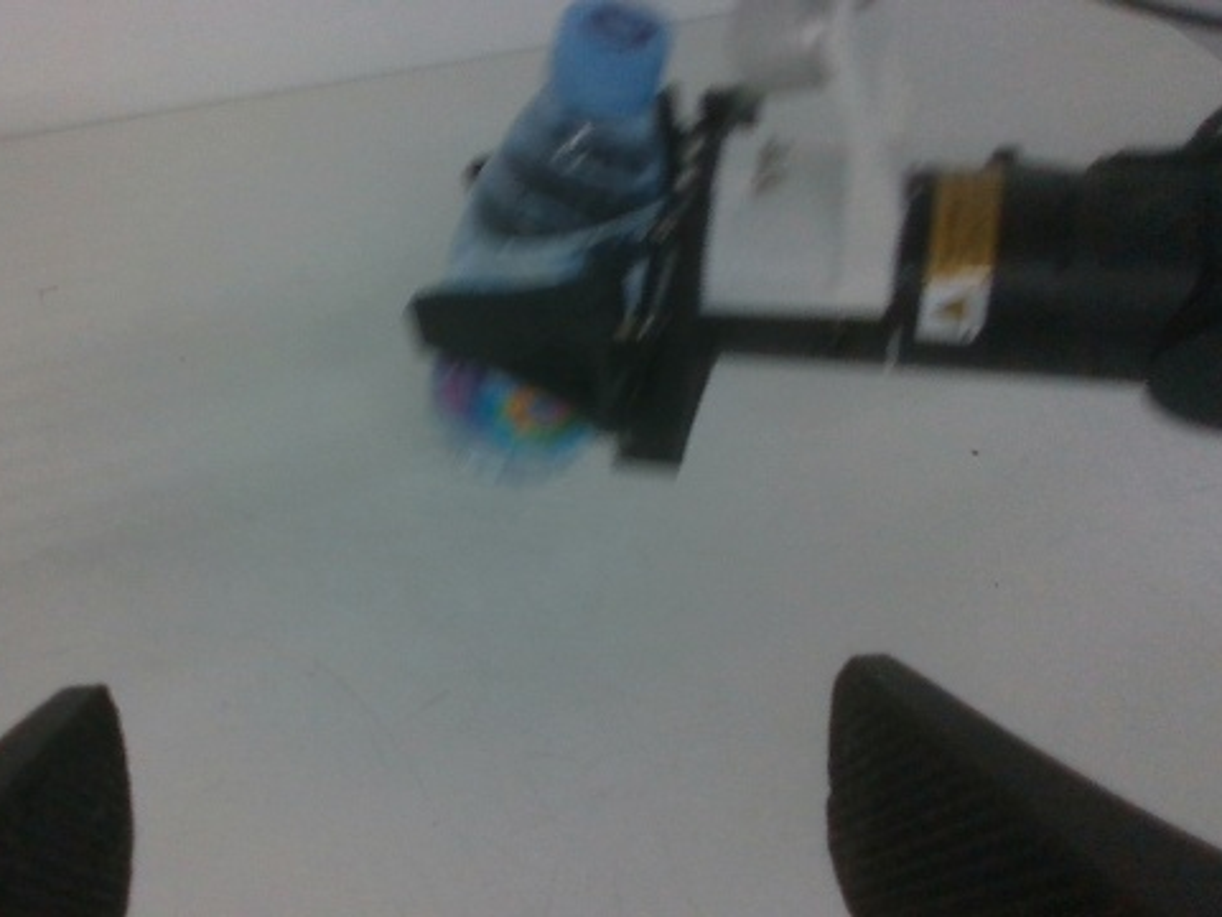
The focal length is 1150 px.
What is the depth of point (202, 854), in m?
0.366
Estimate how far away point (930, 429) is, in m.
0.506
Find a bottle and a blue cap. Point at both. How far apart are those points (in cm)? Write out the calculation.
Bottle: at (568, 189), depth ≈ 35.7 cm
Blue cap: at (614, 39), depth ≈ 34.7 cm
Gap in the image plane ≈ 4.4 cm
Depth gap = 35.7 − 34.7 = 1.0 cm
Total distance = √(gap in the image plane² + depth gap²) = √(4.4² + 1.0²) = 4.5 cm
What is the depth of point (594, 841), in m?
0.376
